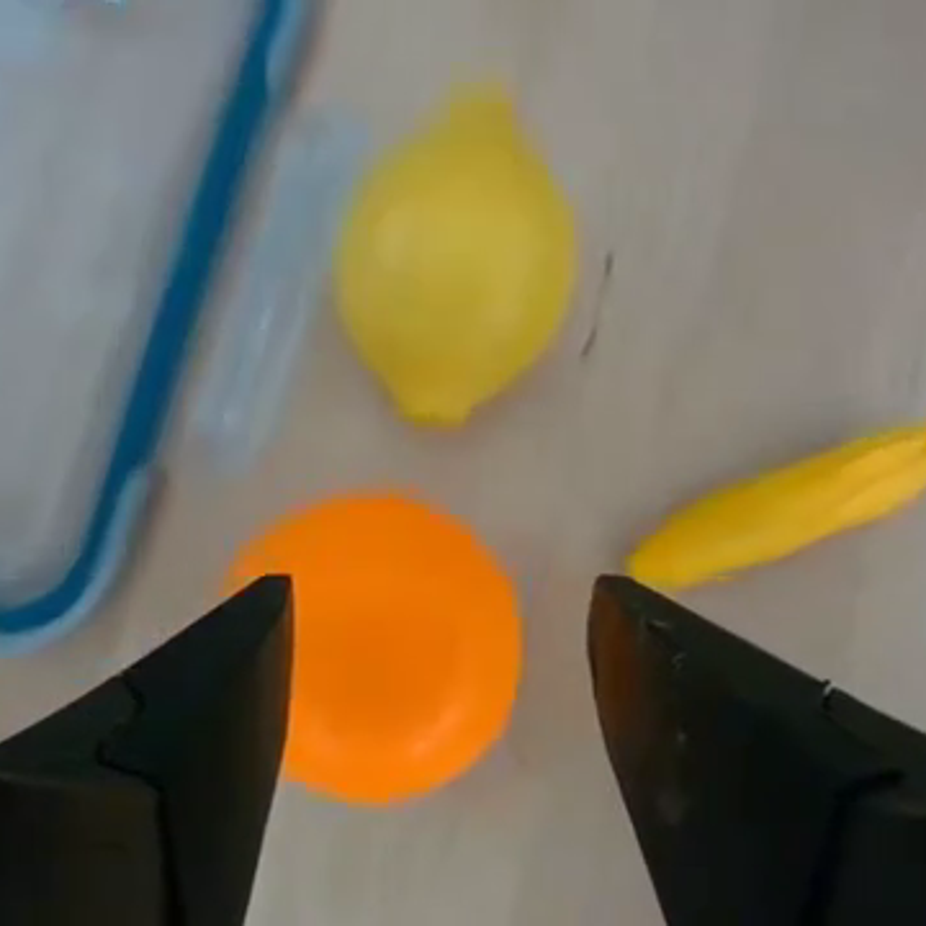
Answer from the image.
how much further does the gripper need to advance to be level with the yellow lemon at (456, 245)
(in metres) Along the tool axis, the yellow lemon at (456, 245) sits beyond the tool tip by 0.039 metres.
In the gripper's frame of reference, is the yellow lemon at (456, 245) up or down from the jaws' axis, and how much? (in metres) In the gripper frame, the vertical correction needed to align with the yellow lemon at (456, 245) is 0.044 metres up.
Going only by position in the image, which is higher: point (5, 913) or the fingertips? The fingertips are higher in the image.
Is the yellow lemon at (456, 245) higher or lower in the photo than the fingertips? In the photo, the yellow lemon at (456, 245) appears higher than the fingertips.
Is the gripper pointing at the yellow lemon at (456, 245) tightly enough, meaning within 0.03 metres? No.
